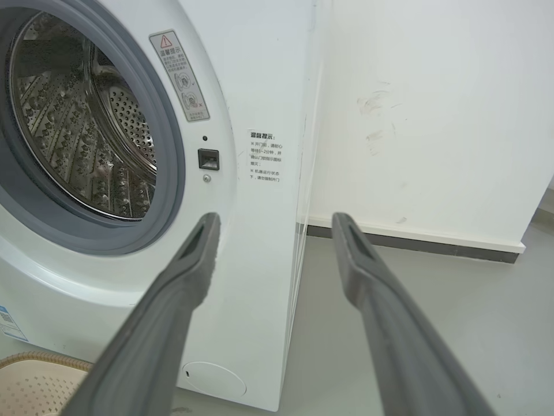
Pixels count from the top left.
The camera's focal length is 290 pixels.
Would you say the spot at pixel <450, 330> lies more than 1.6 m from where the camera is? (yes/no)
No.

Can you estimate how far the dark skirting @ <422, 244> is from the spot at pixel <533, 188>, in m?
0.335 m.

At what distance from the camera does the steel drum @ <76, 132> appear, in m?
0.648 m.

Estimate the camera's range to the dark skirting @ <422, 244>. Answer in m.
0.933 m.

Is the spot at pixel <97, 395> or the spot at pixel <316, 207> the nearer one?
The spot at pixel <97, 395>.

